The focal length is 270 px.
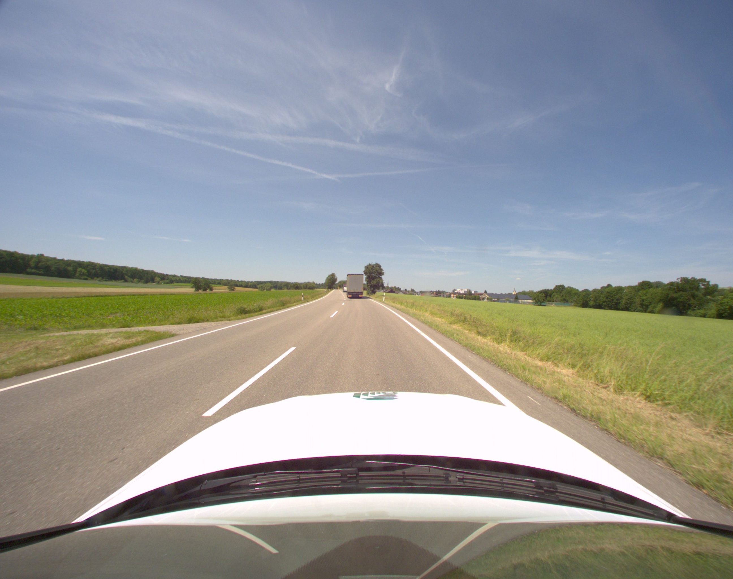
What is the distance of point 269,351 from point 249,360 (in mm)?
918

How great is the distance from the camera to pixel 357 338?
8.50 metres

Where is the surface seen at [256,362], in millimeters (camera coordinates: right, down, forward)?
(-2499, 1587, 5929)

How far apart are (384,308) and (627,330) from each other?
14974 mm

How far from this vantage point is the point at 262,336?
9.20 meters

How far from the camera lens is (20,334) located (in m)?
11.7

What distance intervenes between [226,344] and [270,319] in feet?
22.0

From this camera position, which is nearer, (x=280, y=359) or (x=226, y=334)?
(x=280, y=359)

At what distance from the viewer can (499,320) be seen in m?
16.9

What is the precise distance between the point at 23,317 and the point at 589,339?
3089cm

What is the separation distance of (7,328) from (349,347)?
1875 centimetres

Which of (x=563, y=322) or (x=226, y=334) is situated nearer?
(x=226, y=334)

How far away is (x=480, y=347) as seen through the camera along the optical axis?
23.3 ft

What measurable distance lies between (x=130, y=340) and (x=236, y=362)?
5936mm

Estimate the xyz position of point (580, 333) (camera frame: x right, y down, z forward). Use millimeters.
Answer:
(9890, 2129, 13006)

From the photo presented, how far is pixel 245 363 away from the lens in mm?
5853

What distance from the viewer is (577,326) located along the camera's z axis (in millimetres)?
15735

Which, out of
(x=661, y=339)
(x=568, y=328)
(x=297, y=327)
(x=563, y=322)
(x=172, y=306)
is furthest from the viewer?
(x=172, y=306)

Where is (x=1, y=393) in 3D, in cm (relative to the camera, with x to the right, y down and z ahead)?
(-576, 163, 427)

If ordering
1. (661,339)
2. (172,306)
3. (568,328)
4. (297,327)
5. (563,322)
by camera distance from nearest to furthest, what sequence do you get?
(297,327)
(661,339)
(568,328)
(563,322)
(172,306)

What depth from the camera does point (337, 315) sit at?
52.8ft

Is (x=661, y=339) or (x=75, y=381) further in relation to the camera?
(x=661, y=339)

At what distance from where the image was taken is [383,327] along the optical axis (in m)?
11.0
